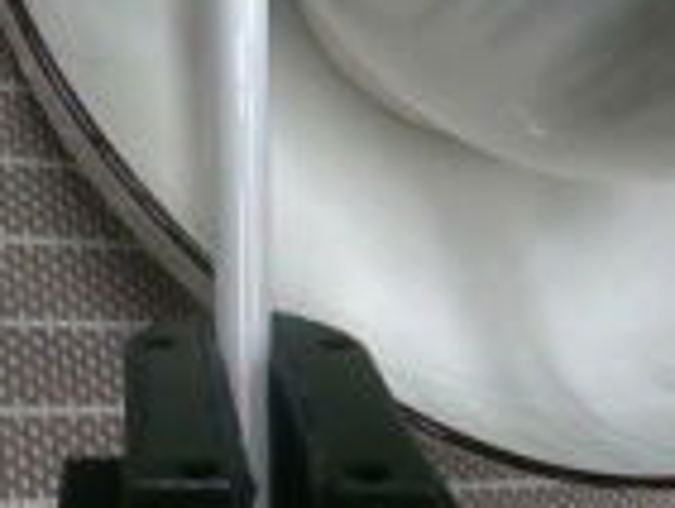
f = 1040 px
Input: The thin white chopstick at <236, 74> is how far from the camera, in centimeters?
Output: Maybe 9.5 cm.
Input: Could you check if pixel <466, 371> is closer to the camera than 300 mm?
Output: yes
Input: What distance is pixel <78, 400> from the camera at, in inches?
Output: 5.5 in or so.
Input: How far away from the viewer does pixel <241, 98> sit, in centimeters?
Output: Somewhere near 9.5 cm.
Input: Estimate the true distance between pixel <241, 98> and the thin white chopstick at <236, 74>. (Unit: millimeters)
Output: roughly 2 mm
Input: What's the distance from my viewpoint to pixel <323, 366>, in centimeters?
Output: Somewhere near 9.4 cm.
